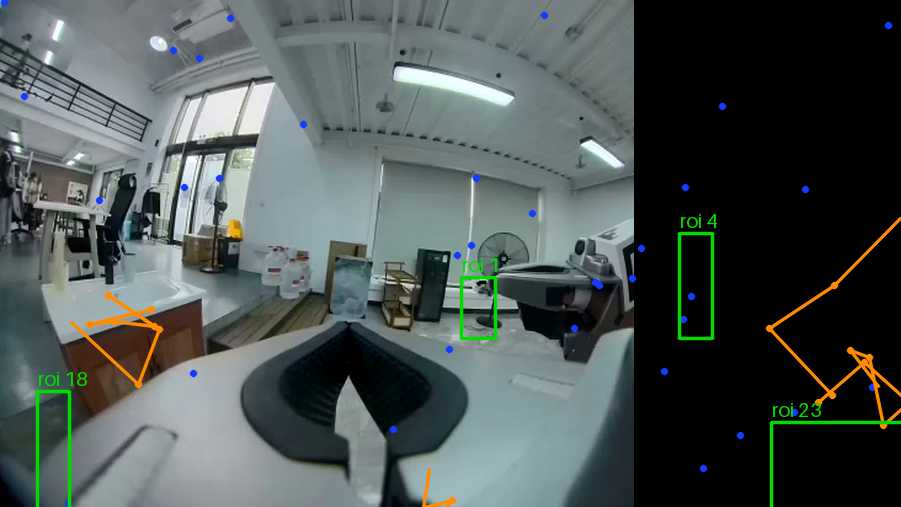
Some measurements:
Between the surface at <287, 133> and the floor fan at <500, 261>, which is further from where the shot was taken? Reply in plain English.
The surface at <287, 133> is deeper.

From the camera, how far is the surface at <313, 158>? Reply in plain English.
Maybe 2.97 m.

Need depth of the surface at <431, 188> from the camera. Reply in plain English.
About 2.67 m from the camera.

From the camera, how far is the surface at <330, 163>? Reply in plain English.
2.91 m or so.

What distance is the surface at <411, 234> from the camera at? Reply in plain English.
Approximately 2.82 m.

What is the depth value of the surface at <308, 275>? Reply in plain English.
Roughly 2.81 m from the viewpoint.

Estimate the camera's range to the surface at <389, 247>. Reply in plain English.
2.91 m or so.

